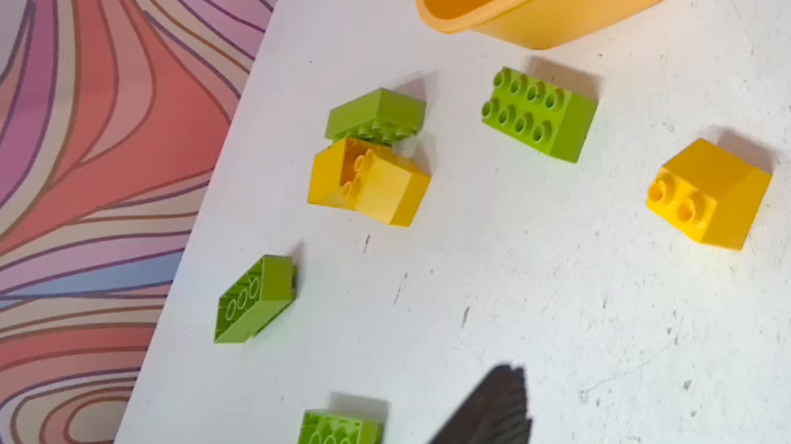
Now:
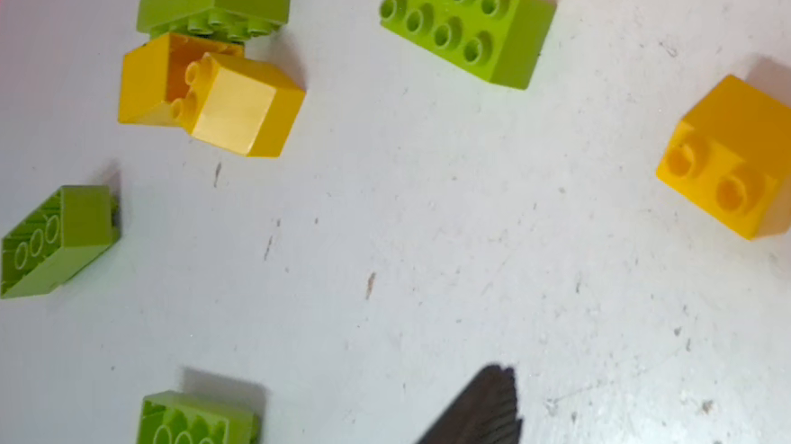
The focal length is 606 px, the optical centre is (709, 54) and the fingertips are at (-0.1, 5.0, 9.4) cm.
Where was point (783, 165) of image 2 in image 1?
[725, 192]
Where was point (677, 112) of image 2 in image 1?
[663, 163]
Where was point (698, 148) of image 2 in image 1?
[669, 183]
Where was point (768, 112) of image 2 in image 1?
[723, 160]
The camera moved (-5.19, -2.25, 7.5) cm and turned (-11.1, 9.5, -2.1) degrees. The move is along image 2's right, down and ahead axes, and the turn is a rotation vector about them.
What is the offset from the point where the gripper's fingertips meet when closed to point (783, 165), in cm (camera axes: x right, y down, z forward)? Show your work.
In image 1: (725, 192)
Lens distortion: small
Without the rotation = (725, 192) rotated by (11.1, -9.5, 2.1) degrees = (622, 71)
Disparity in x = 622 − 783 = -161 px
Pixels from centre = 622 − 709 = -87 px
Depth = (focal length × move right − pixels from centre × move ahead) ÷ disparity = (606 × (-5.19) − (-87) × 7.5) ÷ (-161) = (-3145.14 − (-652.5)) ÷ (-161) = -2492.64 ÷ (-161) = 15.5 cm
Right of the camera = (x − centre x) × depth ÷ focal length = (783 − 709) × 15.5 ÷ 606 = 1.9 cm
Down from the camera = (y − centre y) × depth ÷ focal length = (165 − 54) × 15.5 ÷ 606 = 2.8 cm
Offset = (right, down, depth) − fingertips = (1.9, 2.8, 15.5) − (-0.1, 5.0, 9.4) = (2.0, -2.2, 6.1) cm
Between the fingers? no
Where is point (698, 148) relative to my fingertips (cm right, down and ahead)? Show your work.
In image 1: (669, 183)
Lens distortion: small
Without the rotation = (669, 183) rotated by (11.1, -9.5, 2.1) degrees = (565, 62)
Disparity in x = 565 − 698 = -133 px
Pixels from centre = 565 − 709 = -144 px
Depth = (focal length × move right − pixels from centre × move ahead) ÷ disparity = (606 × (-5.19) − (-144) × 7.5) ÷ (-133) = (-3145.14 − (-1080)) ÷ (-133) = -2065.14 ÷ (-133) = 15.5 cm
Right of the camera = (x − centre x) × depth ÷ focal length = (698 − 709) × 15.5 ÷ 606 = -0.3 cm
Down from the camera = (y − centre y) × depth ÷ focal length = (148 − 54) × 15.5 ÷ 606 = 2.4 cm
Offset = (right, down, depth) − fingertips = (-0.3, 2.4, 15.5) − (-0.1, 5.0, 9.4) = (-0.2, -2.6, 6.1) cm
Between the fingers? no
